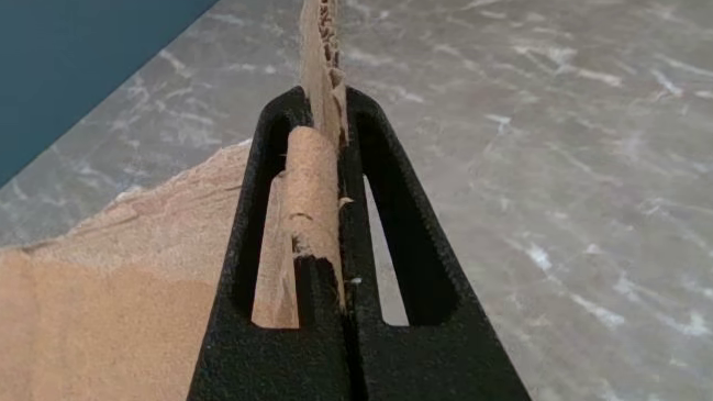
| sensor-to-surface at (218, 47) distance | 54.7 cm |
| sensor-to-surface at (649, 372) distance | 31.1 cm |
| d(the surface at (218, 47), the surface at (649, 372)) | 37.7 cm |
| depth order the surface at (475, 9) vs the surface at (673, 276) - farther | the surface at (475, 9) |
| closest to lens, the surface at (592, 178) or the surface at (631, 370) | the surface at (631, 370) |
